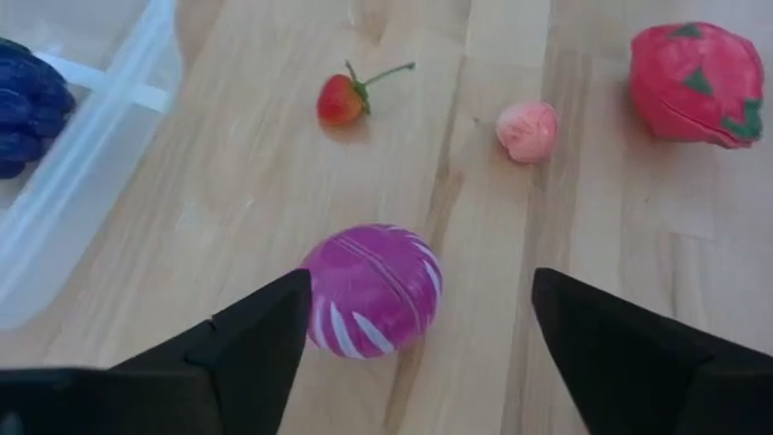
Is the small strawberry left or right of the robot hand?

left

In this image, is the pink ball at (377, 282) less than 2 inches from the tips of the fingers?

Yes

Given the gripper's current pointing direction, how far ahead of the fingertips is the small strawberry (inches)? Number only.

4.0

